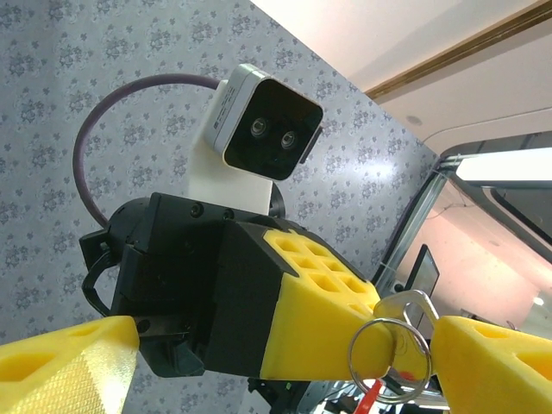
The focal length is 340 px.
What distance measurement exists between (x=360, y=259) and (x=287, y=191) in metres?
0.261

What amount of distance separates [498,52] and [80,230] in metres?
2.042

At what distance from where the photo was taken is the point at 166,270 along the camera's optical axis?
138 mm

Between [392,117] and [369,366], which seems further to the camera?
[392,117]

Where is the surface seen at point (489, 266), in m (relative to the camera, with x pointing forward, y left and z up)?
(3.821, -2.384, -0.667)

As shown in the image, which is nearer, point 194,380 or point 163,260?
point 163,260

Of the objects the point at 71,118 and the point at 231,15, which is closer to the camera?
the point at 71,118

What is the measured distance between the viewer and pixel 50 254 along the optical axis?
67.4 cm

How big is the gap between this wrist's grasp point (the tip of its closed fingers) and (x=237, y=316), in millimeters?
36

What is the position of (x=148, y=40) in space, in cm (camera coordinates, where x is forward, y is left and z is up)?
(69.1, 27.1, 34.5)

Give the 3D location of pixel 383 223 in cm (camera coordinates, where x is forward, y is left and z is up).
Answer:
(87.3, -26.6, -4.2)

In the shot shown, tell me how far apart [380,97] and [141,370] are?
2.457 metres

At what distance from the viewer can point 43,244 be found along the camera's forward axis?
0.670 metres

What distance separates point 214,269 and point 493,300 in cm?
461.9

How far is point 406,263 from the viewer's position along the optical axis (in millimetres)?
892

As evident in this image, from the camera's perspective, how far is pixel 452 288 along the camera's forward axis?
12.225ft

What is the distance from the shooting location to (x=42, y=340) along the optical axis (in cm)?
7.5

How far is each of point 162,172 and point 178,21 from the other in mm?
318

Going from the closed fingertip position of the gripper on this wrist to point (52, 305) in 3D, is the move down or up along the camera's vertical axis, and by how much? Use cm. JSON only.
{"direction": "down", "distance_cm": 16.5}

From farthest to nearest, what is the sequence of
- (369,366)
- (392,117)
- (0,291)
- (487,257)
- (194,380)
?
(487,257)
(392,117)
(194,380)
(0,291)
(369,366)

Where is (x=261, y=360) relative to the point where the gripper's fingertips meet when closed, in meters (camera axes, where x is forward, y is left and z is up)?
(0.018, 0.007, -0.015)

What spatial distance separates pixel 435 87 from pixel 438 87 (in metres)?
0.022

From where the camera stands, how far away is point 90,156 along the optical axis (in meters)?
0.680

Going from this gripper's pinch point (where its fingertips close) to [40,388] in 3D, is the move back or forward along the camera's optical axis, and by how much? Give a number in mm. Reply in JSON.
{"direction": "back", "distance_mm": 34}

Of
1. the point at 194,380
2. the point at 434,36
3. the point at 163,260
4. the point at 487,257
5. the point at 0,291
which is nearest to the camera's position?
the point at 163,260

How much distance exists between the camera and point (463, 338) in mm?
78

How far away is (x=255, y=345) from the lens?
11.4 centimetres
